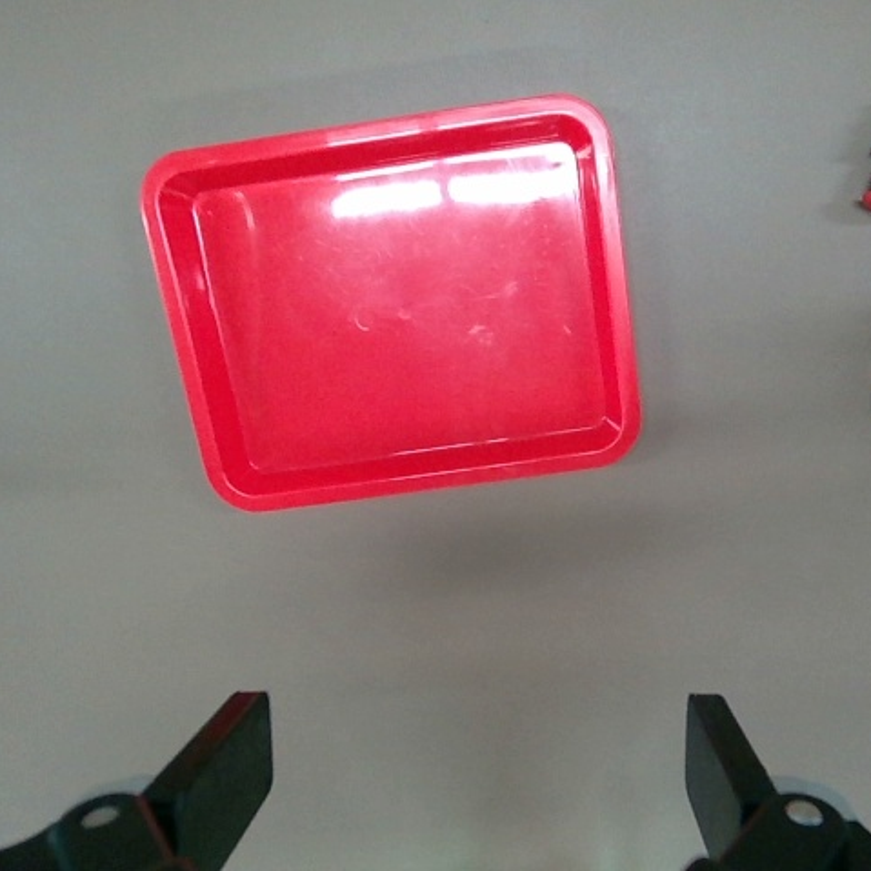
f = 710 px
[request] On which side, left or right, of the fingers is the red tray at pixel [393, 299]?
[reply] left
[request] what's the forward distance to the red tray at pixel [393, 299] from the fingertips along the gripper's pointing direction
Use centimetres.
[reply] 37.5 centimetres
